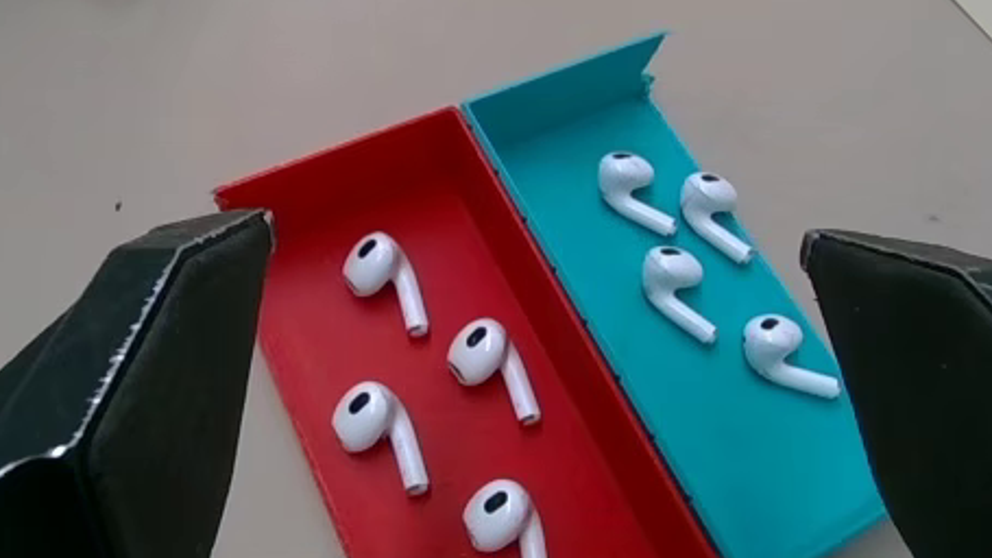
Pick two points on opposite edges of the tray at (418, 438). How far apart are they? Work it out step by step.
Real size ≈ 7.5 cm
Opposite edges: (324, 493), (590, 339)
Apparent size = sqrt((590 - 324)^2 + (493 - 339)^2) = 307 px
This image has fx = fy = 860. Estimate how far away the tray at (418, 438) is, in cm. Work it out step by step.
Depth = focal length * real size / apparent size = 860 * 7.5 / 307 = 21.0 cm
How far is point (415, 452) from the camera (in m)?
0.21
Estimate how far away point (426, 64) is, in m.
0.28
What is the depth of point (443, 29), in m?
0.29
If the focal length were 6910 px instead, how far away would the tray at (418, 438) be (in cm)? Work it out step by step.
Depth = focal length * real size / apparent size = 6910 * 7.5 / 307 = 168.8 cm
